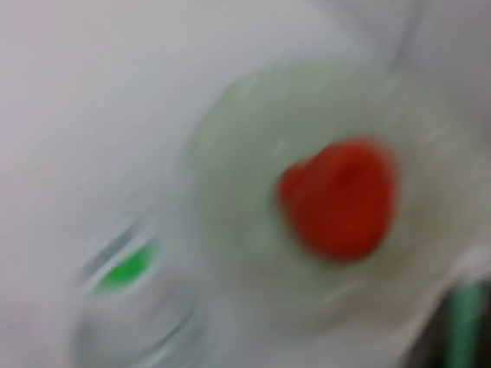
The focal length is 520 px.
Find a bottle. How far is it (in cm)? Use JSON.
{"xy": [141, 346], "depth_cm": 33.8}
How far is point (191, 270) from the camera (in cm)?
37.2
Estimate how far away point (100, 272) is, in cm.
36.8
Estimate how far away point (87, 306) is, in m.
0.353
